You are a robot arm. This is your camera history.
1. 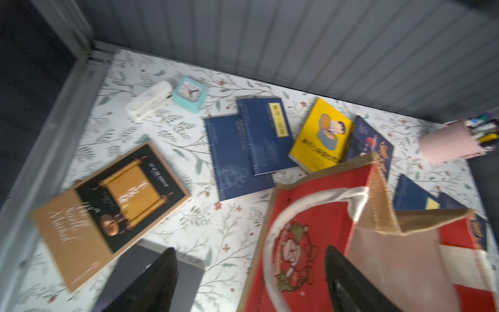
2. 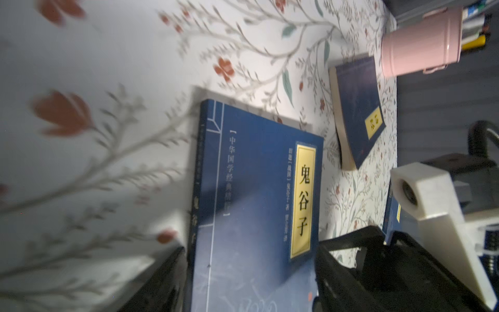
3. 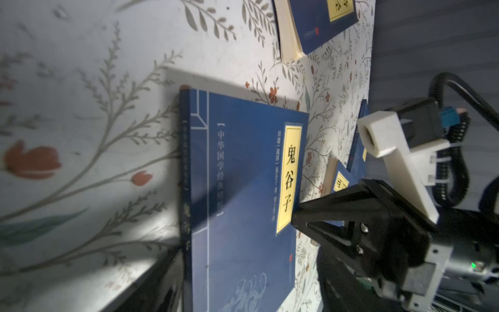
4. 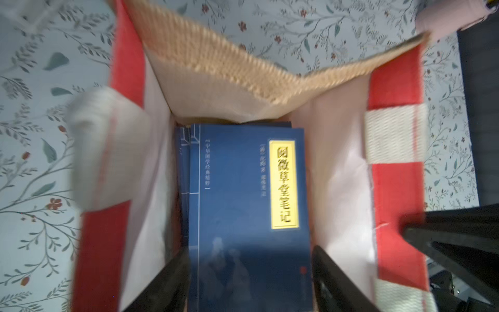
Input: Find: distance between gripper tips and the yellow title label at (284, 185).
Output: approximately 0.095 m
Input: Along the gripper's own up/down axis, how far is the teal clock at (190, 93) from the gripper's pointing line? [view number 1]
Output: up: 0.026 m
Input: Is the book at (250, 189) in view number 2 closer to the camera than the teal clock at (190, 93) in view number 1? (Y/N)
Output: Y
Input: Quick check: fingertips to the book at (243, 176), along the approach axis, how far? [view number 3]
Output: approximately 0.029 m
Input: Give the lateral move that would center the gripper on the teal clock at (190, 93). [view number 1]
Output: left: 0.134 m
